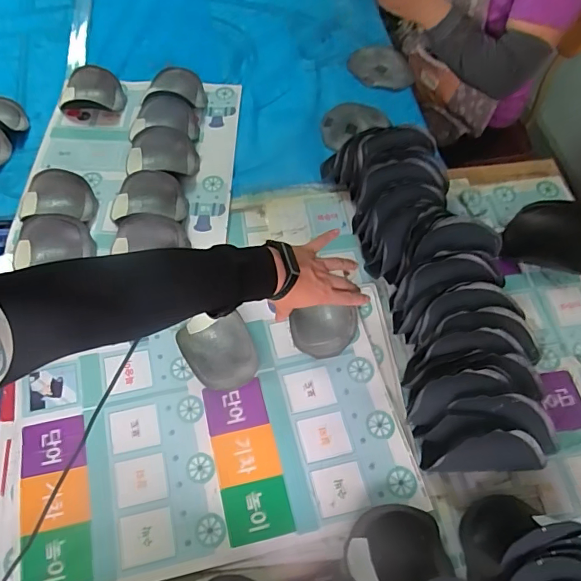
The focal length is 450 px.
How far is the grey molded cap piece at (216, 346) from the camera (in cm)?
68.6
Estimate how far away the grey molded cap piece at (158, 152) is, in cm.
84.7
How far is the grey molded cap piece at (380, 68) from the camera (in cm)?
100.6
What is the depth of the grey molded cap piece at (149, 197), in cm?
79.7
